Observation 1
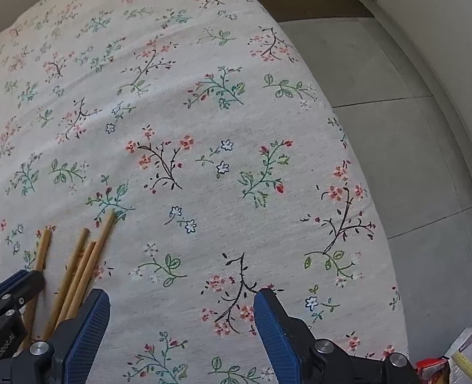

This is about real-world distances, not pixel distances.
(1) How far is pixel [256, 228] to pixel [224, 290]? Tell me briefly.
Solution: approx 47 mm
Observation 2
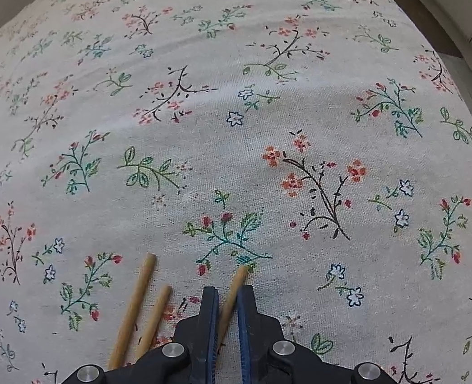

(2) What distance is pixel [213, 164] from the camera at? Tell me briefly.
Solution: Around 146 mm.
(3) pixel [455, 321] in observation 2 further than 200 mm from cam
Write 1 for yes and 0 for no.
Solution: 0
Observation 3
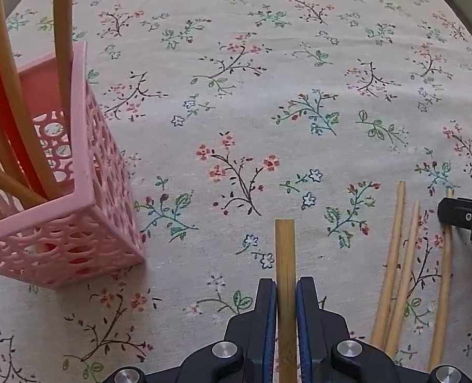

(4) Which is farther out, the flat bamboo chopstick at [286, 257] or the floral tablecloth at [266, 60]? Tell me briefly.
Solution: Farther: the floral tablecloth
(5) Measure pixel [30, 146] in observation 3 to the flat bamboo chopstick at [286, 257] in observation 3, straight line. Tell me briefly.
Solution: approx 123 mm
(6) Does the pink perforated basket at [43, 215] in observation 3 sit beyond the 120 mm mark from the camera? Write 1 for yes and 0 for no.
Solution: 0
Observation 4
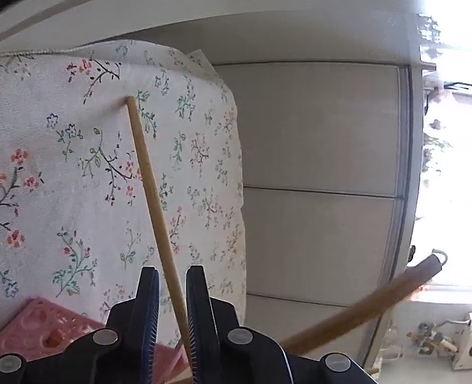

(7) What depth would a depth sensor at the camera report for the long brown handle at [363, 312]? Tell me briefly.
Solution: Roughly 88 mm from the viewpoint.
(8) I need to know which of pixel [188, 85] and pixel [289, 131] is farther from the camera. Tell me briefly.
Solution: Pixel [289, 131] is deeper.
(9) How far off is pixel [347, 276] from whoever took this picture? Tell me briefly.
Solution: The depth is 1006 mm.
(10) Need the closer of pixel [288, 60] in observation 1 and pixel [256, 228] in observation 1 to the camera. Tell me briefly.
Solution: It looks like pixel [256, 228] in observation 1 is nearer.
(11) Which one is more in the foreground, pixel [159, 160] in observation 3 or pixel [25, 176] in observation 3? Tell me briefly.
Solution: The closer one is pixel [25, 176] in observation 3.
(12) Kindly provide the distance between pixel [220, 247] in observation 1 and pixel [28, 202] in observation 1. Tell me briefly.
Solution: Estimated: 186 mm.
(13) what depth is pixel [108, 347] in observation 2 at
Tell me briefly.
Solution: I'd say 119 mm.
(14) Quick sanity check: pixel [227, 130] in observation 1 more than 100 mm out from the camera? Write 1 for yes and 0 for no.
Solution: 1
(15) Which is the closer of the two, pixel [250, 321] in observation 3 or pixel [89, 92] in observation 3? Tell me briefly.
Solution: Looks like pixel [250, 321] in observation 3.
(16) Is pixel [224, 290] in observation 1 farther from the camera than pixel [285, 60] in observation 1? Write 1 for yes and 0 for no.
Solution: 0
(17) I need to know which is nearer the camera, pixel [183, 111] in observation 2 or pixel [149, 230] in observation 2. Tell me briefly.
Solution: That's pixel [149, 230] in observation 2.
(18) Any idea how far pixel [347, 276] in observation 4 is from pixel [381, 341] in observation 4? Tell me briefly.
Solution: I'd say 323 mm.
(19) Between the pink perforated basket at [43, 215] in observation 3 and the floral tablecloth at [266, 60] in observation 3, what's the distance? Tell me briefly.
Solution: I get 222 mm.
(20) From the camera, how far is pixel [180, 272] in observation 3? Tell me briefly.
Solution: Estimated at 179 mm.
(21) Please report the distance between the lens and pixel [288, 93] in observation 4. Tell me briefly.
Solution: I'd estimate 923 mm.
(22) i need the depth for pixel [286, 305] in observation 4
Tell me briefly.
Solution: The camera is 1094 mm from pixel [286, 305] in observation 4.
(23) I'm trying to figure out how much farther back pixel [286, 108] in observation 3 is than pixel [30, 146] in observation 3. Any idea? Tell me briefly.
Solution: My estimate is 108 mm.
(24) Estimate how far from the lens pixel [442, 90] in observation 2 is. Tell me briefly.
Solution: Pixel [442, 90] in observation 2 sits about 148 mm away.
